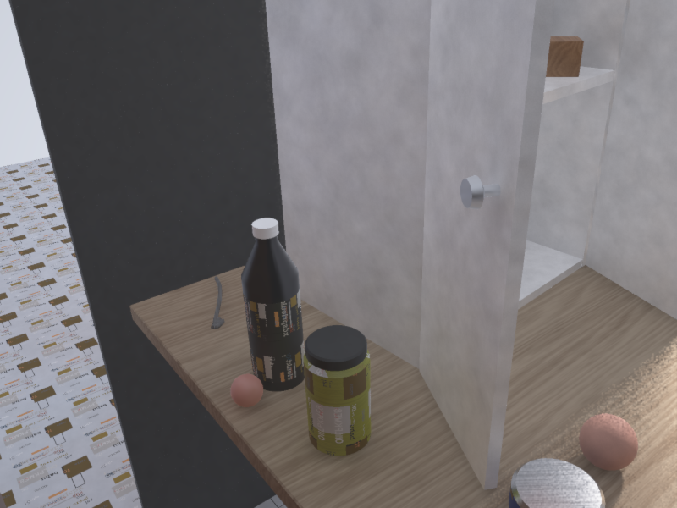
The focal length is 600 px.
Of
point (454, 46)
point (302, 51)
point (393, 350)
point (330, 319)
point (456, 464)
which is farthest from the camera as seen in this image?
point (330, 319)

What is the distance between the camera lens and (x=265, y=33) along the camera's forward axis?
1.235 m

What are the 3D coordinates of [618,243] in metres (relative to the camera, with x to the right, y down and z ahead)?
(0.440, -0.017, 0.948)

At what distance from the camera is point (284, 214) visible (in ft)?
3.009

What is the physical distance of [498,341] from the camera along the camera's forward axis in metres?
0.534

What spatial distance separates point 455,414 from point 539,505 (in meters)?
0.137

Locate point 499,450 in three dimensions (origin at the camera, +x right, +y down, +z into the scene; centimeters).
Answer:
(15.9, 19.4, 59.3)

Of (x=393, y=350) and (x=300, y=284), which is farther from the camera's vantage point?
(x=300, y=284)

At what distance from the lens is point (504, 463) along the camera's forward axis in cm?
64.8

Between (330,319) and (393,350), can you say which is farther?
(330,319)

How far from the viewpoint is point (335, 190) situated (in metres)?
0.804

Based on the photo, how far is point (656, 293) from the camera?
2.944 ft

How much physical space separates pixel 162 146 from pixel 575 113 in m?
0.759

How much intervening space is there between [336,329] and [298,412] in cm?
14.3

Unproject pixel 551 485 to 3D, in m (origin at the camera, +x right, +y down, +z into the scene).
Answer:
(0.204, 0.221, 0.577)

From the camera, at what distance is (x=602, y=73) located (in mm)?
863

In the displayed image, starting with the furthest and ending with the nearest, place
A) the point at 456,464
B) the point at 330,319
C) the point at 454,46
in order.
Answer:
the point at 330,319 > the point at 456,464 > the point at 454,46

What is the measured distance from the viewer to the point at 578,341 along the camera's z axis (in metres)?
0.838

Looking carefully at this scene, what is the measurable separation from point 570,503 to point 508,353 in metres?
0.156

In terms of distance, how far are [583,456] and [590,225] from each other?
459mm

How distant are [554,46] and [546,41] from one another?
0.463m

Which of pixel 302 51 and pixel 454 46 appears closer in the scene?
pixel 454 46

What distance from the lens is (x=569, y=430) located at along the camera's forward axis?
0.688m
